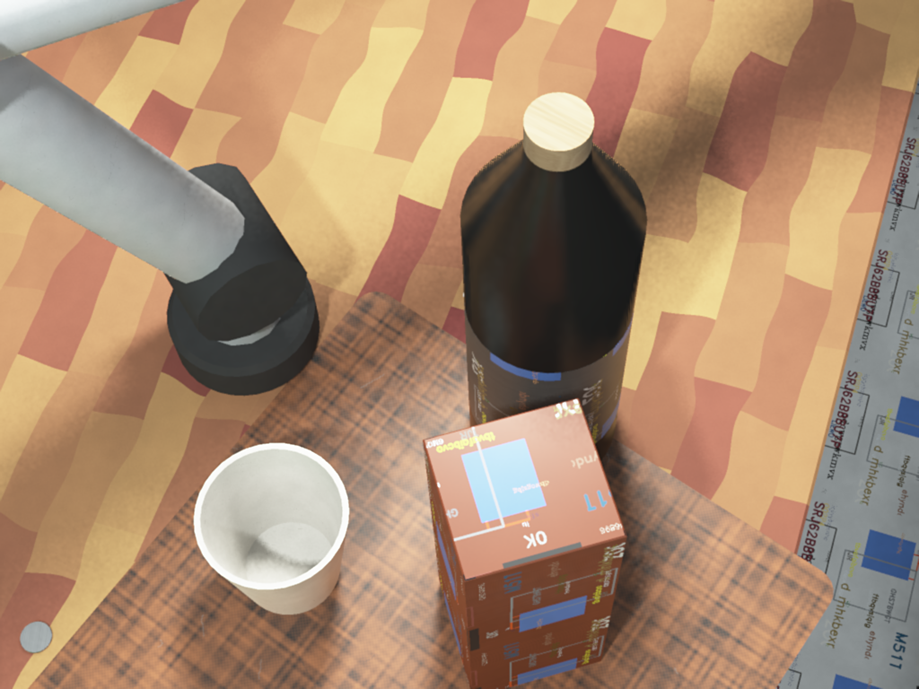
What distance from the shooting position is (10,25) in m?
0.622

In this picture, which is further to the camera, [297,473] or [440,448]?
[297,473]

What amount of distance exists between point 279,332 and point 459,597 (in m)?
0.253

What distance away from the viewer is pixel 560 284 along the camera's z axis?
27.96 inches

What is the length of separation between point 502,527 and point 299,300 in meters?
0.296

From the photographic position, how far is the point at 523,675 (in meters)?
0.853

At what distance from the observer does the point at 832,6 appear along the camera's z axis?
107.7 cm

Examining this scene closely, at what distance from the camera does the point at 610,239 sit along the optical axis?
707mm

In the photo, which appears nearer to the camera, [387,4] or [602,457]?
[602,457]

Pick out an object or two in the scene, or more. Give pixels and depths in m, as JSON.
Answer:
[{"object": "bottle", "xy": [551, 271], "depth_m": 0.706}, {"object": "cup", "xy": [275, 526], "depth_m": 0.911}]

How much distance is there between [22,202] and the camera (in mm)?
1021

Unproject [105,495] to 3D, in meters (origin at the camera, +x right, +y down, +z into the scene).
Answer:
(-0.210, 0.090, 0.927)

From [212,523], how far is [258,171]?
277mm

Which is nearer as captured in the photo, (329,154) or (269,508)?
(269,508)

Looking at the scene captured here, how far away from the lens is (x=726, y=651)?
0.875 m

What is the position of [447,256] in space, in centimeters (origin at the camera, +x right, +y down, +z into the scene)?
(-0.8, -5.6, 99.5)

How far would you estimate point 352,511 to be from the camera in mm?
918

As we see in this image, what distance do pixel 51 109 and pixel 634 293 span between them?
28.9 cm
